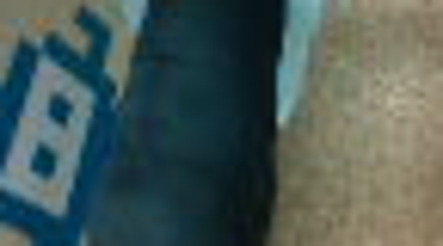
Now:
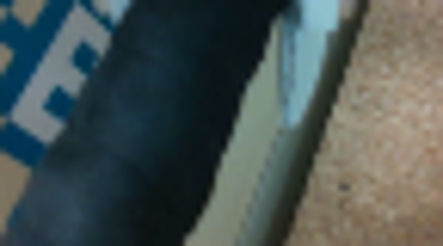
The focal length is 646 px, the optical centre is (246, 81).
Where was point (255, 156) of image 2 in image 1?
out of view
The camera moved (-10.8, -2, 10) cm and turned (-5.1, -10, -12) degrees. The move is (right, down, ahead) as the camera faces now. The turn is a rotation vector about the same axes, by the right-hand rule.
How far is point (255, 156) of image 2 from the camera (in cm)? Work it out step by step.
In image 1: out of view, so can't triangulate
Depth ≈ 26.9 cm
